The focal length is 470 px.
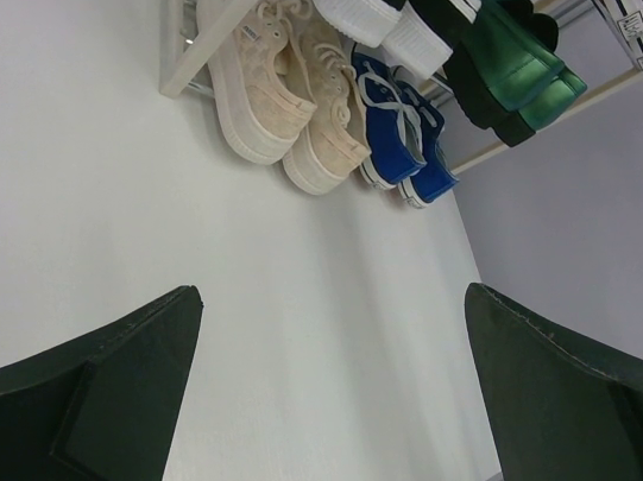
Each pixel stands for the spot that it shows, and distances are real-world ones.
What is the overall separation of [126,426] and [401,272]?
0.588m

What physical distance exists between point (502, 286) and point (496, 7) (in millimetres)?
517

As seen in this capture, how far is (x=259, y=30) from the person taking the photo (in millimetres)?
472

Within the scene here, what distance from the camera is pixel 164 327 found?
11.9 cm

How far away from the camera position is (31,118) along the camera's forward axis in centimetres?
38.2

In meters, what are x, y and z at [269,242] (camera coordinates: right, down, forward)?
(-0.057, 0.003, 0.511)

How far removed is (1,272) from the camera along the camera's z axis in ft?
1.077

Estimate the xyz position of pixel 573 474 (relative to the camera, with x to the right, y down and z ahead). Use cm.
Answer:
(4.5, 4.2, 8.1)

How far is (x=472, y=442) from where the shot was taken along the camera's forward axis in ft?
2.093

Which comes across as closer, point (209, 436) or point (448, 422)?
point (209, 436)

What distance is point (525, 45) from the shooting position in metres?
0.476

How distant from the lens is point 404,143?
617 millimetres

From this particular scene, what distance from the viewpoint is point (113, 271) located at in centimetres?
38.3

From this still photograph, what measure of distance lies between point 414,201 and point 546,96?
0.225 meters

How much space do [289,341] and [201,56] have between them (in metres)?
0.297

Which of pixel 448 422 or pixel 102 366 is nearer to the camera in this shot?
pixel 102 366

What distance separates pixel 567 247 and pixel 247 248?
580 mm

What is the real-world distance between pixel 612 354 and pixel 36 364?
108mm

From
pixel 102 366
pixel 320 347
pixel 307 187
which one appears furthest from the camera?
pixel 307 187

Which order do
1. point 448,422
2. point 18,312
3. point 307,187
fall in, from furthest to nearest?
point 448,422 > point 307,187 > point 18,312

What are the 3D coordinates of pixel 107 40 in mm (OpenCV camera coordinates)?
(-214, -200, 462)

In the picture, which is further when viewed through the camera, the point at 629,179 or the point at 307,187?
the point at 629,179

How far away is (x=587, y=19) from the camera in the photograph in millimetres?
788
